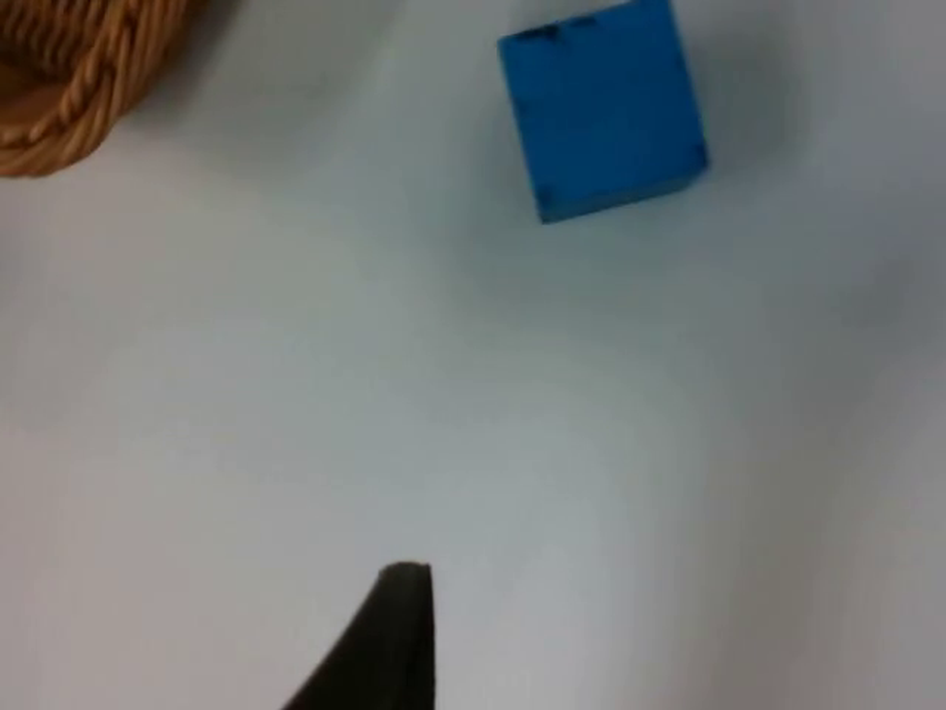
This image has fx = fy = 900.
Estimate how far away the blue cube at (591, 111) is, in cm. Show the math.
True size ≈ 4.9 cm
Edges: (519, 130), (692, 85)
Size in the image = √((692 − 519)² + (130 − 85)²) = 179 px
Depth = focal length × true size / size in the image = 900 × 4.9 / 179 = 24.6 cm
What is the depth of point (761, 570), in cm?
30.2
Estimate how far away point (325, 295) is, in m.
0.312
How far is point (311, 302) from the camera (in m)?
0.313
